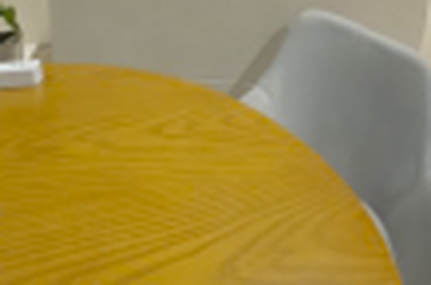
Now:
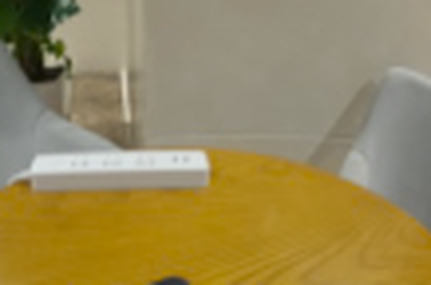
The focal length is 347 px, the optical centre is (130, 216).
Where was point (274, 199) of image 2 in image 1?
[92, 92]
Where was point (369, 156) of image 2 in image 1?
[274, 92]
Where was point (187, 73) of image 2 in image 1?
[89, 19]
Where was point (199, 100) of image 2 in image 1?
[102, 44]
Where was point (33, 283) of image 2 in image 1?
out of view
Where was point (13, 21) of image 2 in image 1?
out of view
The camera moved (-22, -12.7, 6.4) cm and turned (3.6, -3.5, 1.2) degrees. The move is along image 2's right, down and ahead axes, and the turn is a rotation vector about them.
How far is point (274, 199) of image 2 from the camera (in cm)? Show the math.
Match in image 1: (92, 92)
Lens distortion: too large to triangulate
Depth ≈ 43.1 cm
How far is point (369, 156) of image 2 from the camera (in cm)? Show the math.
Match in image 1: (274, 92)
Lens distortion: too large to triangulate
Depth ≈ 77.5 cm
